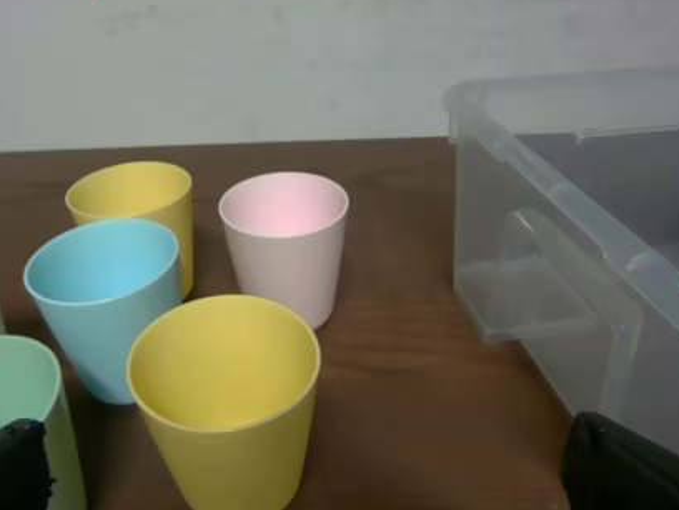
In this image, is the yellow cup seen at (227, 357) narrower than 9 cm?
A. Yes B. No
A. Yes
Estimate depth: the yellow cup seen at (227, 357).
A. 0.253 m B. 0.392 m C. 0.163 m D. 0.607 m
A. 0.253 m
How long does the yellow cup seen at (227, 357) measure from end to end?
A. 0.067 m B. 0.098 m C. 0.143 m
B. 0.098 m
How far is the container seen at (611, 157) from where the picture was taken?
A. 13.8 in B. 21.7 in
A. 13.8 in
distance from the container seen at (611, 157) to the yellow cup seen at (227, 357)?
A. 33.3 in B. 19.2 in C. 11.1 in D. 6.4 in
C. 11.1 in
